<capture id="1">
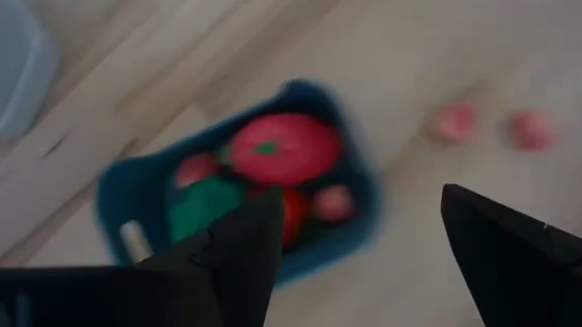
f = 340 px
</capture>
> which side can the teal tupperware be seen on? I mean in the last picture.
left
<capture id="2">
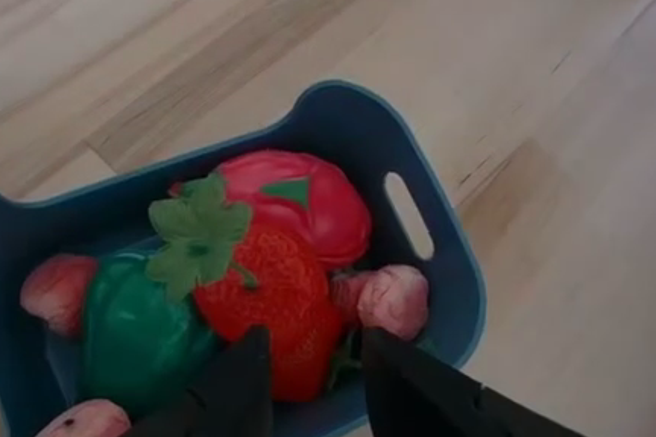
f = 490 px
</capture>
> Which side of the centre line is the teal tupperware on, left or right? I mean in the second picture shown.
right
